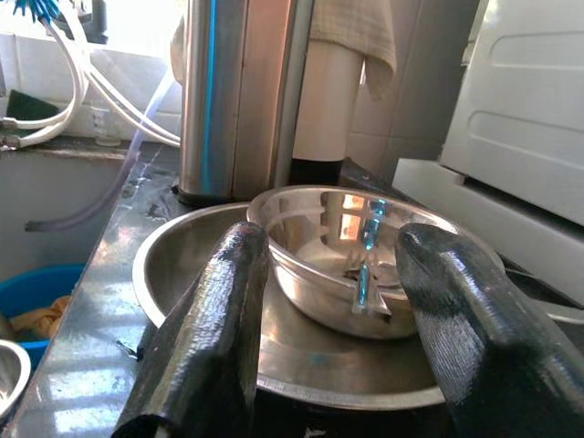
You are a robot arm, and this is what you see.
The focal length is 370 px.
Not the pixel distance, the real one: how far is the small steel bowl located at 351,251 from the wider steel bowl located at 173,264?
11.6 centimetres
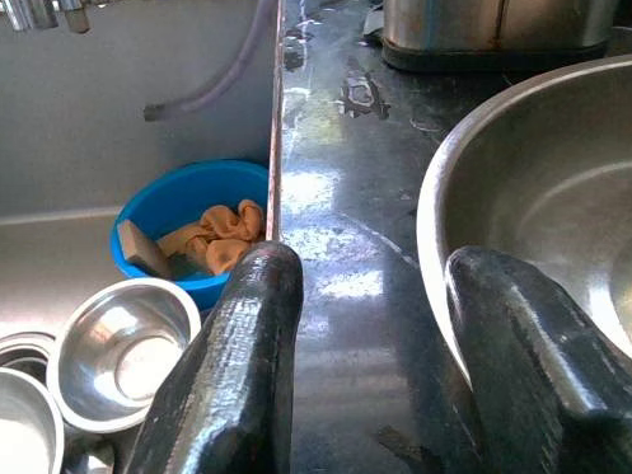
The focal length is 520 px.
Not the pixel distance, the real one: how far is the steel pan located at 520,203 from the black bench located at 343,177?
6.4 centimetres
